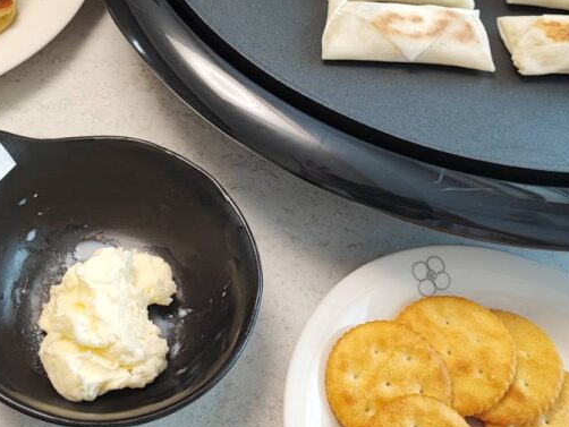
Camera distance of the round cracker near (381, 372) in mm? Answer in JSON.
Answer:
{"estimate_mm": 394}
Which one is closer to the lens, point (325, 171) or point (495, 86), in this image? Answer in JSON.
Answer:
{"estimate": "point (325, 171)"}
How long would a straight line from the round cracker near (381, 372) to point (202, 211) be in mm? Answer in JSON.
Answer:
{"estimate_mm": 97}
